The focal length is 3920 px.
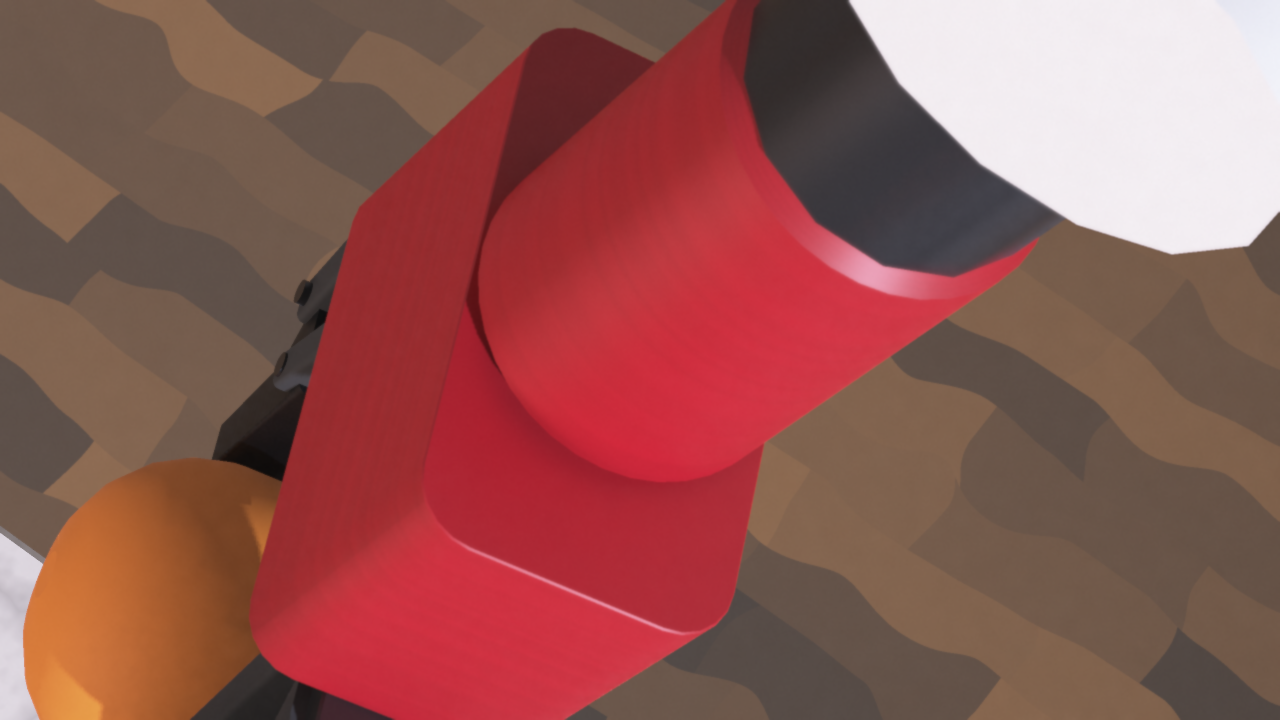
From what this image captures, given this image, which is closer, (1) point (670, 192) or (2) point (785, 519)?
(1) point (670, 192)

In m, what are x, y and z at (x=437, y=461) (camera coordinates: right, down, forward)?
(-0.028, 0.014, 0.549)

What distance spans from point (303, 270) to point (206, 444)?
110mm

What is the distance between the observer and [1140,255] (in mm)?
2010

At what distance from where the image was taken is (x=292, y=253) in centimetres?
200.7

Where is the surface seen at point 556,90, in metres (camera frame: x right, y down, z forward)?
(-0.012, -0.040, 0.582)

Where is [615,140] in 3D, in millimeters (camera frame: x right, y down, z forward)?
(-3, -30, 528)

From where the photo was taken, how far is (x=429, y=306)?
0.575 m

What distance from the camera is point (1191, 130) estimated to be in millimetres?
435

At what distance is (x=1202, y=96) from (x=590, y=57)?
0.174 metres

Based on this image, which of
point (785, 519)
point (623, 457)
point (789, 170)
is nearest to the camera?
point (789, 170)

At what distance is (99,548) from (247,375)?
1.298 metres

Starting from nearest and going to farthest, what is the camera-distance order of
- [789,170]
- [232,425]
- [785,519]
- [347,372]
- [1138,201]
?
1. [1138,201]
2. [789,170]
3. [347,372]
4. [232,425]
5. [785,519]

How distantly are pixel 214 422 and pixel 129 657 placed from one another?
4.250ft

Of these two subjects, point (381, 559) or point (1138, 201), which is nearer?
point (1138, 201)

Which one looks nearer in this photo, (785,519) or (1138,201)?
(1138,201)

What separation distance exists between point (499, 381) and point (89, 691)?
0.147 m

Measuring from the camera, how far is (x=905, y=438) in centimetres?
195.7

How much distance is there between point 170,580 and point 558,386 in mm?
145

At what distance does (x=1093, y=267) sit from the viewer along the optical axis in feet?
6.583

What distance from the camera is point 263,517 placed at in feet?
2.236

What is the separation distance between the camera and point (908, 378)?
1.974 m

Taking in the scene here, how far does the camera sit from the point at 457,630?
0.570 metres
